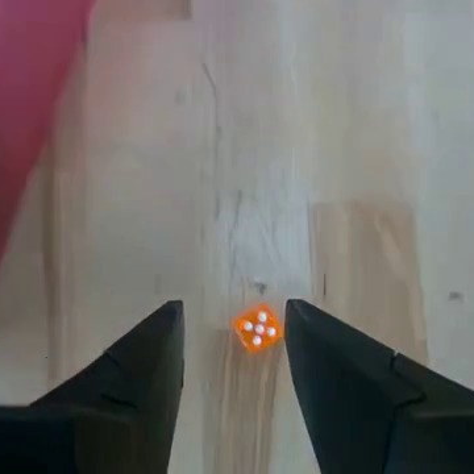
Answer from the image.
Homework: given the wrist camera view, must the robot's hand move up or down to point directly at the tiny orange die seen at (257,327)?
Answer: down
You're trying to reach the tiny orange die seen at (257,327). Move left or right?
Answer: right
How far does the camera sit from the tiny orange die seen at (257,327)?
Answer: 15.9 cm
